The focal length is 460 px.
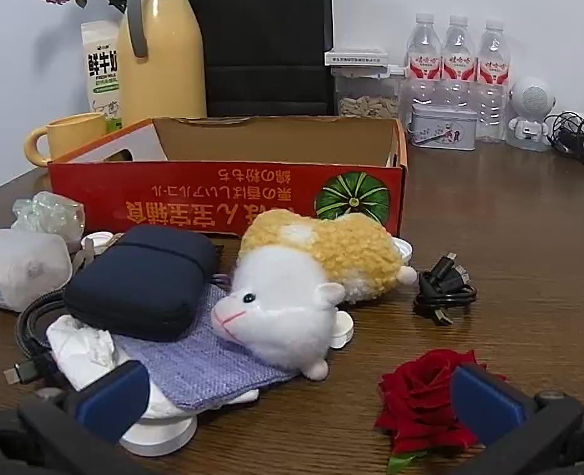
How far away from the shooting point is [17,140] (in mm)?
1030

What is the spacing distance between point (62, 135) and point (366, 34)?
553 mm

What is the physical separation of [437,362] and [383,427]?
40 millimetres

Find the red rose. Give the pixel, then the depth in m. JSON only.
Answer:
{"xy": [426, 404], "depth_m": 0.180}

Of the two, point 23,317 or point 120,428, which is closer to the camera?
point 120,428

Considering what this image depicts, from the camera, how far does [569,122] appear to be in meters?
0.708

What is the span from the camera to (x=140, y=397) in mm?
115

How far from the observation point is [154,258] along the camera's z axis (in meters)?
0.270

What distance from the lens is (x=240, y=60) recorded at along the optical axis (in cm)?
75.4

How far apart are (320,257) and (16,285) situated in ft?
0.676

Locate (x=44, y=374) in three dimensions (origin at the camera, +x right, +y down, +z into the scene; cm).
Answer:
(-12.7, 6.8, 20.6)

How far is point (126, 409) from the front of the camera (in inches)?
4.19

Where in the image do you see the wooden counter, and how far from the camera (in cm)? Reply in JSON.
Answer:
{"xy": [551, 242], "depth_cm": 38.6}

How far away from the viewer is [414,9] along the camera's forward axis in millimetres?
756

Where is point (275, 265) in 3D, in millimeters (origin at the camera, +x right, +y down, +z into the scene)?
(-9, 15, 246)

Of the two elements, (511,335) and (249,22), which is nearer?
(511,335)

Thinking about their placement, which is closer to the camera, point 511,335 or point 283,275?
point 283,275

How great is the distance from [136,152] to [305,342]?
0.423 meters

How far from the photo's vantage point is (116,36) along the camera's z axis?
727mm

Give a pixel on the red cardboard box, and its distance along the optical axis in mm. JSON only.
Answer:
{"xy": [226, 192], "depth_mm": 375}
